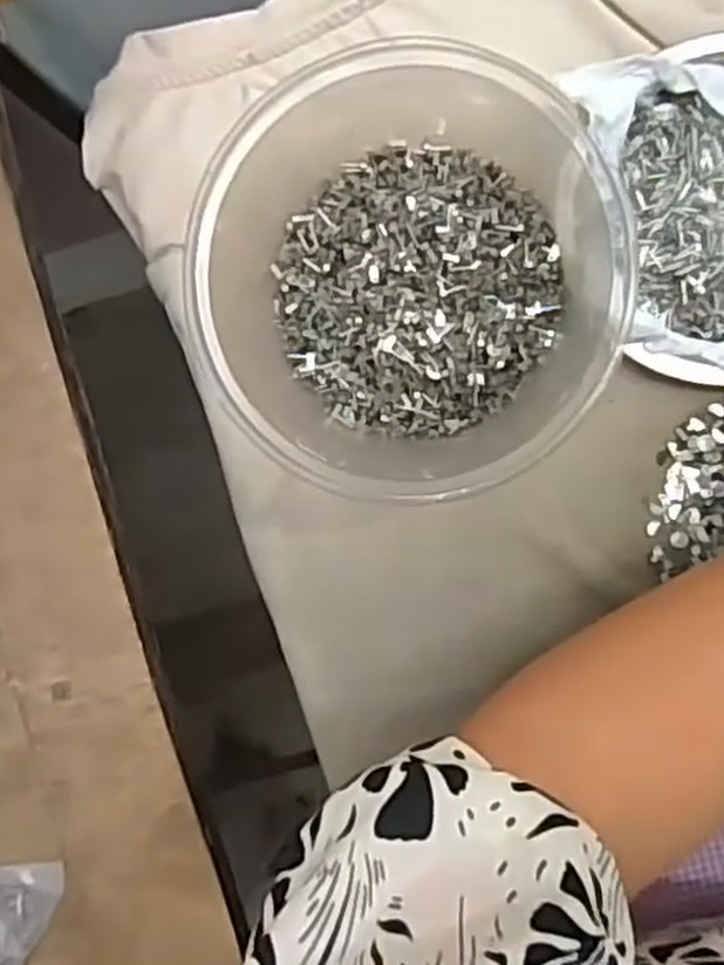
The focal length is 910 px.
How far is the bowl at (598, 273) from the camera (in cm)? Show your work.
Edge pixels: (412, 39), (412, 501)
Actual size ≈ 16.1 cm
Size in pixels = 501 - 39 = 462 px
Distance = focal length × actual size / size in pixels = 910 × 16.1 / 462 = 31.7 cm
